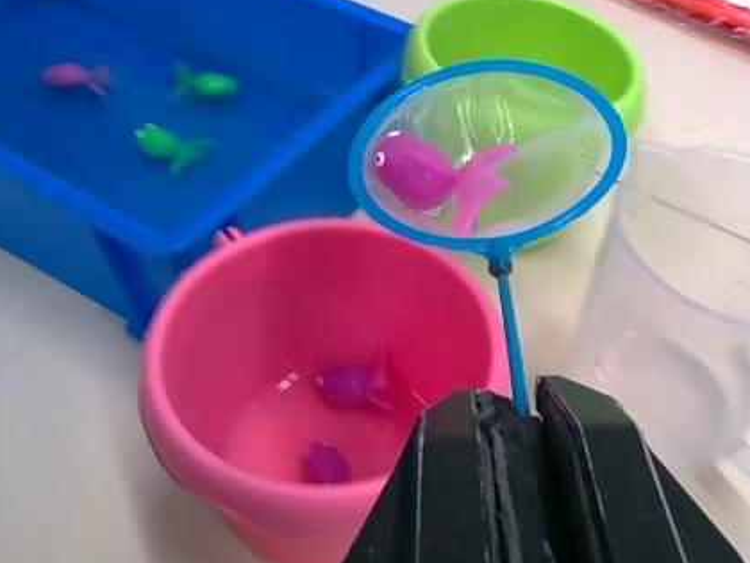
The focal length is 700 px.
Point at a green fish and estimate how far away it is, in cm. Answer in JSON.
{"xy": [156, 142], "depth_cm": 35.1}
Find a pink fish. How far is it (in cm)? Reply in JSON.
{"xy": [466, 183], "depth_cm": 19.3}
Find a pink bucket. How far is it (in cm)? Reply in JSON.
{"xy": [295, 299], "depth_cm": 24.4}
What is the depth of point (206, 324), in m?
0.222
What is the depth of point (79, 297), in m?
0.303
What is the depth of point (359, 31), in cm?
35.8
